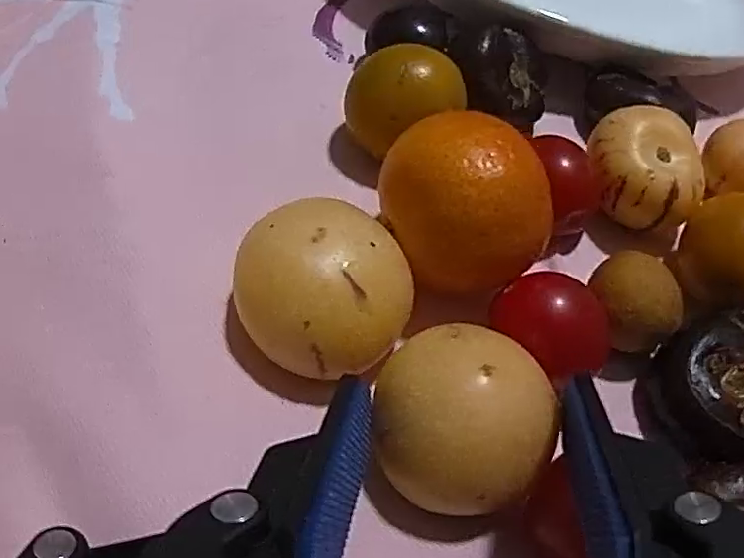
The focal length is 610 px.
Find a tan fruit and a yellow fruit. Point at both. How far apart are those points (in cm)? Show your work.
Tan fruit: pixel (641, 295), depth: about 15.1 cm
Yellow fruit: pixel (399, 85), depth: about 17.0 cm
Offset in the image plane: about 8.7 cm
Depth offset = 17.0 - 15.1 = 1.9 cm
Distance = sqrt(offset in the image plane^2 + depth offset^2) = sqrt(8.7^2 + 1.9^2) = 8.9 cm
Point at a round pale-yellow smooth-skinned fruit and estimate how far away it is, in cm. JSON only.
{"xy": [465, 407], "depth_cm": 10.9}
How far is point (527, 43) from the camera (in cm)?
21.1
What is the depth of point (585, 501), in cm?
9.3
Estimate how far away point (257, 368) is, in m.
0.138
